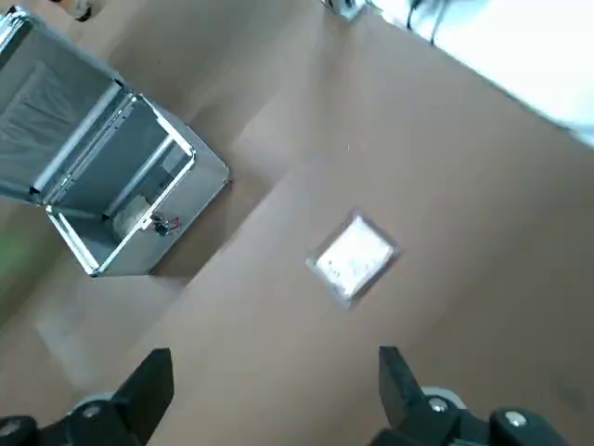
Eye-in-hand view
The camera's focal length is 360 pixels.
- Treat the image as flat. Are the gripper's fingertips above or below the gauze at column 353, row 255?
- below
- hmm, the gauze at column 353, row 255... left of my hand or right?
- right
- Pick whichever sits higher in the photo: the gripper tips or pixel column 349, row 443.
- the gripper tips
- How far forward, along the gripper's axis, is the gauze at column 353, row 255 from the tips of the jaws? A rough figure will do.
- approximately 15 inches
